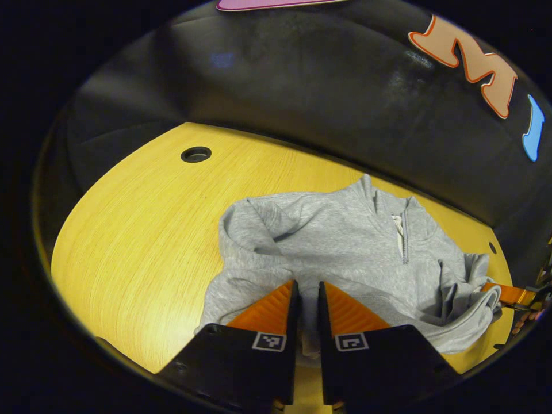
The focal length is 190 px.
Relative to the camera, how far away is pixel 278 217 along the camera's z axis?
0.20 metres

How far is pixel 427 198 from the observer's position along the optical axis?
0.33 m

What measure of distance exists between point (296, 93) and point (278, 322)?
0.35m

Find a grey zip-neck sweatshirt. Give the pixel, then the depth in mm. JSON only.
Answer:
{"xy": [341, 248], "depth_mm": 186}

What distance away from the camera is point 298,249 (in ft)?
0.59

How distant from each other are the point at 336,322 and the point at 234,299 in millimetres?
73

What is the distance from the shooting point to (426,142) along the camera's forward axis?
9.77 inches

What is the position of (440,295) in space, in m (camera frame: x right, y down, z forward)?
(0.209, 0.135, 0.141)

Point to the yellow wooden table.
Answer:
(134, 242)

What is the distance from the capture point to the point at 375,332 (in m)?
0.06

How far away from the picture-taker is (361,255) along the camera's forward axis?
0.18 m

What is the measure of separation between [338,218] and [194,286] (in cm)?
18.3

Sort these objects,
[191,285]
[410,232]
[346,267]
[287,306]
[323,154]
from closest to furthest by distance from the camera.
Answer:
1. [287,306]
2. [191,285]
3. [346,267]
4. [410,232]
5. [323,154]

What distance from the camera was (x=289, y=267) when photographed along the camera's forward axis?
5.83 inches

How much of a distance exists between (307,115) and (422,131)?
0.23m

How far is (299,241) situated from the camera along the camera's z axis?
0.19m

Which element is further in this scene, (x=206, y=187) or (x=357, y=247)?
(x=206, y=187)

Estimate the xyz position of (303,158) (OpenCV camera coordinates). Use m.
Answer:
(0.048, -0.099, 0.321)
